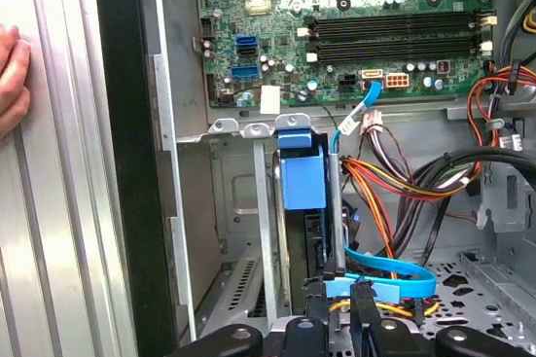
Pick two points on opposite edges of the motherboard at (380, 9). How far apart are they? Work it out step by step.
Actual size ≈ 25.0 cm
Edge pixels: (199, 14), (493, 6)
Size in the image = √((493 − 199)² + (14 − 6)²) = 294 px
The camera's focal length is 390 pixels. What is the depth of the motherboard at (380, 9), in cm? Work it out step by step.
Distance = focal length × actual size / size in the image = 390 × 25.0 / 294 = 33.2 cm
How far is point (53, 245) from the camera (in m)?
0.360
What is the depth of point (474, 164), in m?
0.308
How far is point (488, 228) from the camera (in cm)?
35.8
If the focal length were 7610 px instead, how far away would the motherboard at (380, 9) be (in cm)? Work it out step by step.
Distance = focal length × actual size / size in the image = 7610 × 25.0 / 294 = 647.1 cm
